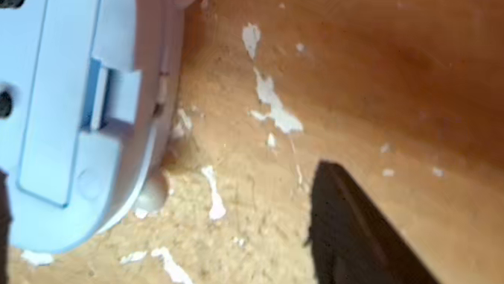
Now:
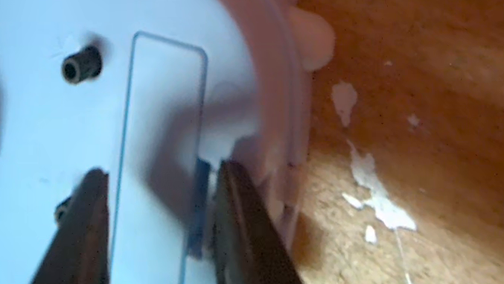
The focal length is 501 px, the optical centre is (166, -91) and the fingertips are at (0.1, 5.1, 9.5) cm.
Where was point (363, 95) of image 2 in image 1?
[264, 32]
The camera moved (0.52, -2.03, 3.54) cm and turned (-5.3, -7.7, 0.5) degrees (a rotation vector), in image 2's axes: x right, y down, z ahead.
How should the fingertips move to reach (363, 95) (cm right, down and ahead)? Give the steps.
In image 1: (264, 32)
Lens distortion: small
With the camera's turn undone = (264, 32) rotated by (5.3, 7.7, -0.5) degrees = (335, -14)
Disparity in y = -14 − 95 = -109 px
Pixels from centre = -14 − (-91) = 77 px
Depth = (focal length × move down − pixels from centre × move ahead) ÷ disparity = (501 × (-2.03) − 77 × 3.54) ÷ (-109) = (-1017.03 − 272.58) ÷ (-109) = -1289.61 ÷ (-109) = 11.8 cm
Right of the camera ≈ 4.7 cm
Down from the camera ≈ 4.1 cm
From the fingertips = (right, down, depth) − fingertips = (4.7, 4.1, 11.8) − (0.1, 5.1, 9.5) = (4.6, -1.0, 2.3) cm
Between the fingers? no
